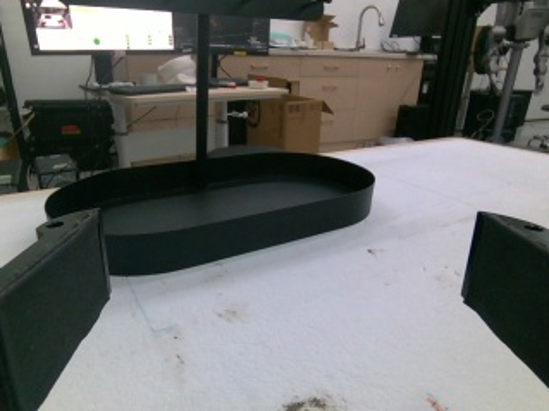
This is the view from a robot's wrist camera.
Between the spot at x=147, y=66 and the monitor at x=141, y=28, the lens is nearest to the monitor at x=141, y=28.
The spot at x=90, y=196 has a depth from the camera of 33.4 cm.
The spot at x=114, y=284 is at a depth of 22.8 cm.
The direct distance between the monitor at x=141, y=28 and the spot at x=174, y=119 works out to 56.2 cm.
The difference in camera distance, the spot at x=174, y=119 minus the spot at x=436, y=382, is 188.1 cm.
Relative to the camera, the spot at x=491, y=343 sits at a depth of 20.1 cm.
The distance from the camera to the spot at x=114, y=238 is 22.8 cm.
